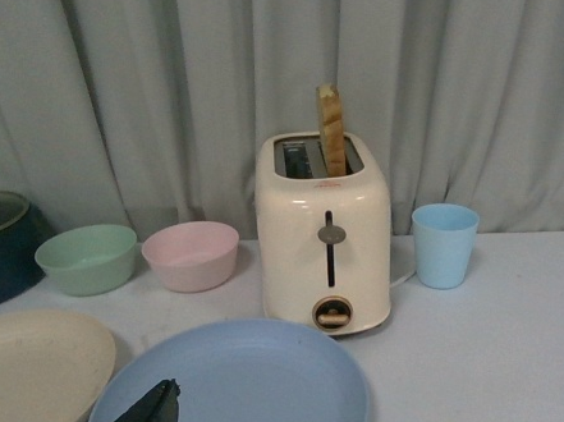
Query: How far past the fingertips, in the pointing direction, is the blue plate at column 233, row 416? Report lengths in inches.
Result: 9.4 inches
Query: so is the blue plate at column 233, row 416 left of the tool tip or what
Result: yep
